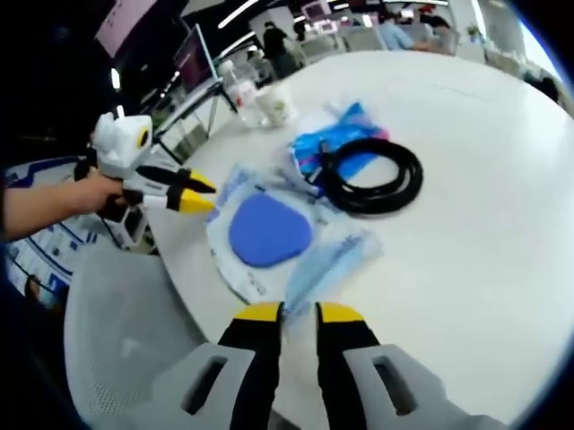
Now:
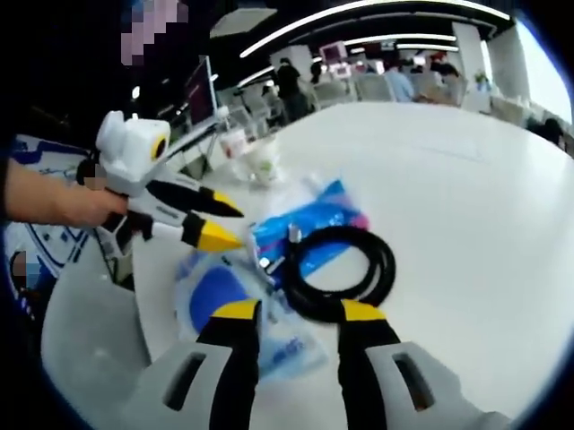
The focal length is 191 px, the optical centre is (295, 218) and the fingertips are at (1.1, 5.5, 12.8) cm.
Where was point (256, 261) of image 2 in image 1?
[296, 174]
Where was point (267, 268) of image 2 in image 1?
[308, 177]
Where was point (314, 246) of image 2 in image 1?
[347, 157]
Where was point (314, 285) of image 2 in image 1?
[356, 184]
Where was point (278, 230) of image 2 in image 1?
[312, 145]
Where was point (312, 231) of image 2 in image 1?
[342, 144]
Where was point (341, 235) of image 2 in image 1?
[368, 146]
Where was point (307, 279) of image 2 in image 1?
[349, 181]
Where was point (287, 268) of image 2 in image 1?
[326, 177]
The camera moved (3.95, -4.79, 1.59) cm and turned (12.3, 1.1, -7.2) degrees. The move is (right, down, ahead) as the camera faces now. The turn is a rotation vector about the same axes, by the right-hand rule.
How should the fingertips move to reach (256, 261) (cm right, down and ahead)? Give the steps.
In image 1: (296, 174)
Lens distortion: small
With the camera's turn undone = (296, 174) rotated by (-12.3, -1.1, 7.2) degrees = (295, 216)
Parallax in y = 216 - 261 = -45 px
Pixels from centre = 216 - 218 = -2 px
Depth = (focal length × move down - pixels from centre × move ahead) / parallax = (191 × (-4.79) - (-2) × 1.59) / (-45) = (-914.89 - (-3.18)) / (-45) = -911.71 / (-45) = 20.3 cm
Right of the camera ≈ -4.4 cm
Down from the camera ≈ 4.8 cm
From the fingertips = (right, down, depth) - fingertips = (-4.4, 4.8, 20.3) - (1.1, 5.5, 12.8) = (-5.5, -0.7, 7.5) cm
Would the fingertips close on that exact spot? no
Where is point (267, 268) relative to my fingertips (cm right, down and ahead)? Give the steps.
In image 1: (308, 177)
Lens distortion: small
With the camera's turn undone = (308, 177) rotated by (-12.3, -1.1, 7.2) degrees = (306, 220)
Parallax in y = 220 - 268 = -48 px
Pixels from centre = 220 - 218 = 2 px
Depth = (focal length × move down - pixels from centre × move ahead) / parallax = (191 × (-4.79) - 2 × 1.59) / (-48) = (-914.89 - 3.18) / (-48) = -918.07 / (-48) = 19.1 cm
Right of the camera ≈ -2.9 cm
Down from the camera ≈ 5.2 cm
From the fingertips = (right, down, depth) - fingertips = (-2.9, 5.2, 19.1) - (1.1, 5.5, 12.8) = (-4.0, -0.3, 6.3) cm
Would the fingertips close on that exact spot? no
